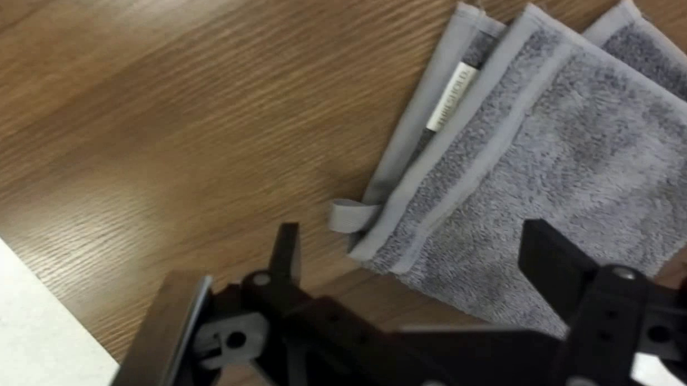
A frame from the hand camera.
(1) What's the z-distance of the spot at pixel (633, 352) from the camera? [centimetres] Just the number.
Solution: 8.1
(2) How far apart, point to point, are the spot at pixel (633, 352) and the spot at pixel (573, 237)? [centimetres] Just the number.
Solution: 19.7
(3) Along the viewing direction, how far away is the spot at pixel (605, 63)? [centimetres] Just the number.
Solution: 21.8
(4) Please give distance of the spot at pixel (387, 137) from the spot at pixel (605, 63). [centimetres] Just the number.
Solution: 12.3
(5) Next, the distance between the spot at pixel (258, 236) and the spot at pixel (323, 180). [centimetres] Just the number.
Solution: 6.0
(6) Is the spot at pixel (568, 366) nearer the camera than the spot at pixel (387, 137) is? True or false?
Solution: True.
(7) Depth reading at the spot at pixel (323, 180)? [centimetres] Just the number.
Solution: 26.1
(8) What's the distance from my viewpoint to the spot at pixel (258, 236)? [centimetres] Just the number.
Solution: 27.6
